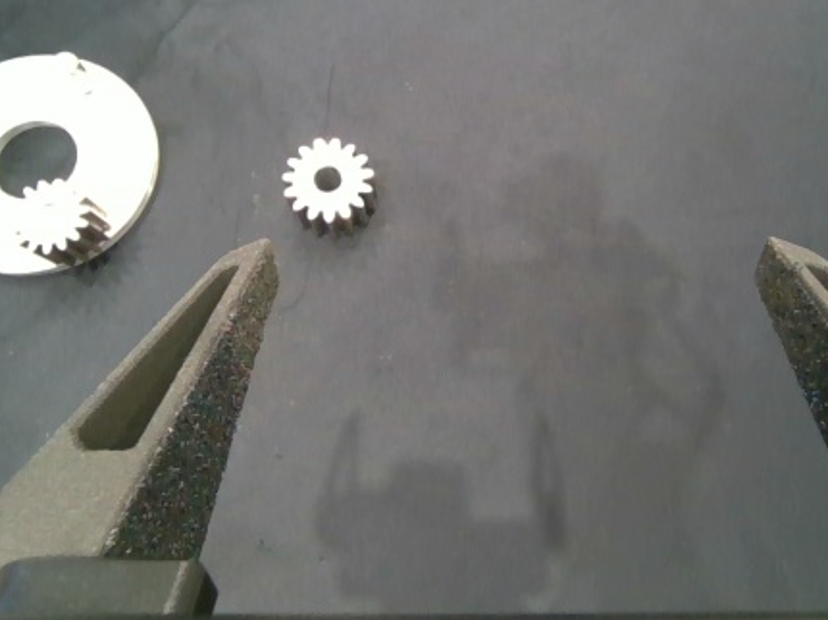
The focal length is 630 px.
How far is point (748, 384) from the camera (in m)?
0.364
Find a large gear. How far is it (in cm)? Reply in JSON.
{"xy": [328, 191], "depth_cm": 37.2}
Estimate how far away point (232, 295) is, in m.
0.104
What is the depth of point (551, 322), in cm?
36.7
